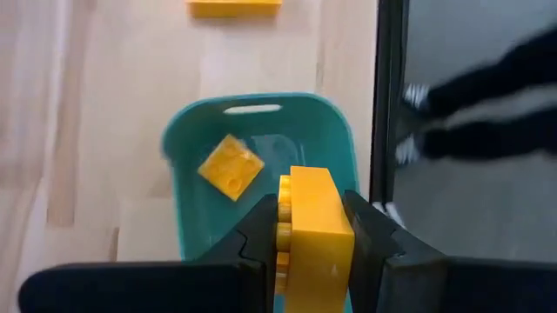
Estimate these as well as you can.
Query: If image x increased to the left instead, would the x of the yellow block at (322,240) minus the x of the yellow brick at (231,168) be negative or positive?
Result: negative
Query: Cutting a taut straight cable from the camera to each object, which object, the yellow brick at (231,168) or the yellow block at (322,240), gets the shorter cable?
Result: the yellow block
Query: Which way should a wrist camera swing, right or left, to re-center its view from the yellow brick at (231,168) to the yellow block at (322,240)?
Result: right
